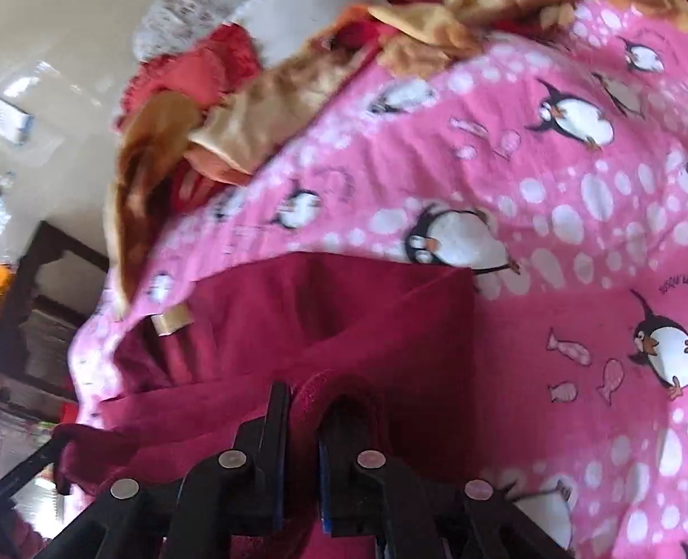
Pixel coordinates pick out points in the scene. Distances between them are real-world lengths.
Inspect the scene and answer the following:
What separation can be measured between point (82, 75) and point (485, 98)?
1.383 m

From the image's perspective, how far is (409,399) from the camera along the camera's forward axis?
0.127m

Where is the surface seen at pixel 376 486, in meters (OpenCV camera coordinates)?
(0.009, 0.047, 0.069)

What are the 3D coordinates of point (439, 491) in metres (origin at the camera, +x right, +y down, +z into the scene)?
(0.025, 0.051, 0.071)

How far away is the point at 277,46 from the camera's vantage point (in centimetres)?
53.2

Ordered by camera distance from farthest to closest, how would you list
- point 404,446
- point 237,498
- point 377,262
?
point 377,262 > point 404,446 > point 237,498

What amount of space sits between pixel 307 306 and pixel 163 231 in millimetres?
267

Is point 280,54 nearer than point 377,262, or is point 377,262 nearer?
point 377,262

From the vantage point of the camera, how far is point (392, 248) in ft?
0.568

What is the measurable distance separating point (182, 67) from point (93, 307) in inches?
80.64

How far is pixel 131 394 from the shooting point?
28.8 cm

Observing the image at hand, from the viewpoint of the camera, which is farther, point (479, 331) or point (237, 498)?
point (479, 331)

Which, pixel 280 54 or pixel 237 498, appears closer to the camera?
pixel 237 498

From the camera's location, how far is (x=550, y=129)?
0.160 metres

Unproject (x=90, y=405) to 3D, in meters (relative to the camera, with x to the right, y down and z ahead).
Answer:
(-0.365, 0.180, 0.380)

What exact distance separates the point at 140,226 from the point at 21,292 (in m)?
1.440

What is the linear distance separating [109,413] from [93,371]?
0.473ft

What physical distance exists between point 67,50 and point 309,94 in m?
1.227

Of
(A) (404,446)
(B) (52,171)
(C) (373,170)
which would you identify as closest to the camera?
(A) (404,446)

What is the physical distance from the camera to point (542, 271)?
148 millimetres

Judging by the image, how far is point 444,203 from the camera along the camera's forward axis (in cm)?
17.3

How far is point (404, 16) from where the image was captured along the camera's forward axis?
24.6 centimetres

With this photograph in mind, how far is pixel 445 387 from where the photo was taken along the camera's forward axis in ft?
0.430
